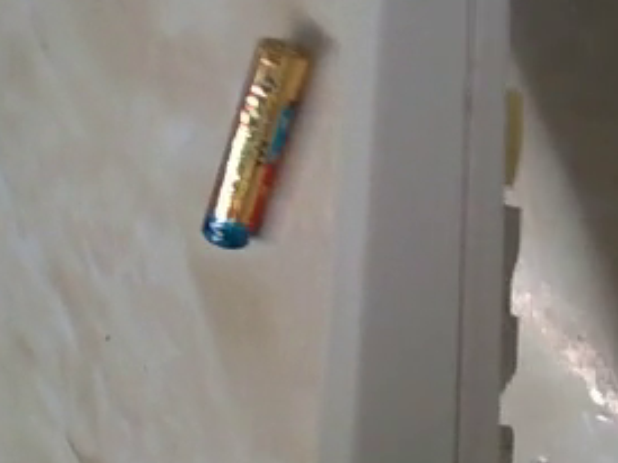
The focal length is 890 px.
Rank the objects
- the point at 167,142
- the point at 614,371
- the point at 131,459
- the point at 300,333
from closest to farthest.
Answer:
the point at 614,371 < the point at 300,333 < the point at 167,142 < the point at 131,459

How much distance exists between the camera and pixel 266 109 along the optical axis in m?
0.17

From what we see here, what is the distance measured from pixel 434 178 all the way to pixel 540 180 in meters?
0.07

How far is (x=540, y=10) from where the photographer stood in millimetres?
135

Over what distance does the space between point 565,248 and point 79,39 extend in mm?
136

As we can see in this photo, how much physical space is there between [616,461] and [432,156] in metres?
0.08

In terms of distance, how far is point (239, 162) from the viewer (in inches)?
6.85

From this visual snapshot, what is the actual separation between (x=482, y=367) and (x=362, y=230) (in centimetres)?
1.5

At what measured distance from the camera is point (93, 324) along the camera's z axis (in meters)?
0.23

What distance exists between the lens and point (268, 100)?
169 millimetres

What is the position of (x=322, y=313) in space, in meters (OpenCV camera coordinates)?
(0.003, 0.016, 0.175)

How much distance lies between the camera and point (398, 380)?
0.227ft

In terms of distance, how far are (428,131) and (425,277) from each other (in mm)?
12

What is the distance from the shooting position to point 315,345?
177 mm

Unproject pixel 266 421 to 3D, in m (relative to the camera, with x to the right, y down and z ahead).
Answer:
(-0.009, 0.041, 0.190)

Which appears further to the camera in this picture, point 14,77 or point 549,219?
point 14,77

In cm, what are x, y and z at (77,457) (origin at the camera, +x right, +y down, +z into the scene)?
(-6.2, 6.1, 24.4)

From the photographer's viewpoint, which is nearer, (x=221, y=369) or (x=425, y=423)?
(x=425, y=423)

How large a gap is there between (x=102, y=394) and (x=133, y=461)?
0.02 m

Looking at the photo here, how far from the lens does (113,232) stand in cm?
22.0

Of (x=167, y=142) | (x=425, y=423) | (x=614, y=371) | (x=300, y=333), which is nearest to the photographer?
(x=425, y=423)

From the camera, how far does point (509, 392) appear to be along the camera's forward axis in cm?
14.6

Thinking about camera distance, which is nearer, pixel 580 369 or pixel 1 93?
pixel 580 369
